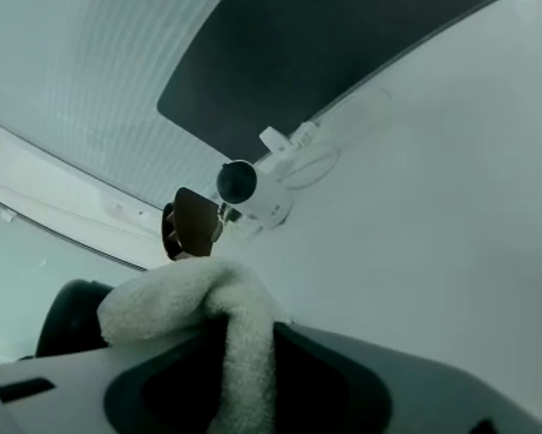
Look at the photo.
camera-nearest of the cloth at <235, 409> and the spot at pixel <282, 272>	The cloth at <235, 409>.
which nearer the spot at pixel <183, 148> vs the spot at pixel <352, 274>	The spot at pixel <352, 274>.
